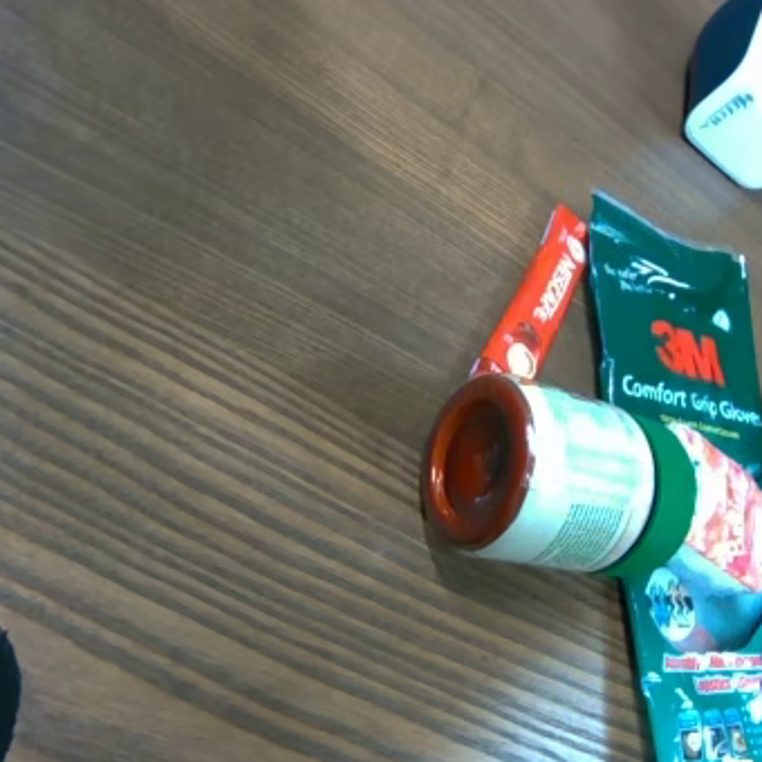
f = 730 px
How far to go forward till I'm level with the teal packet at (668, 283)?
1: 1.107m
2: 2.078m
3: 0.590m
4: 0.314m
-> 4
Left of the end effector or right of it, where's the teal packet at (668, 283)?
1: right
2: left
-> 1
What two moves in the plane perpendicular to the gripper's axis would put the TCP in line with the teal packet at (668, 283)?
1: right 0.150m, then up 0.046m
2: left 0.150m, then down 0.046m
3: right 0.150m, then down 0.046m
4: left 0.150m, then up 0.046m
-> 3
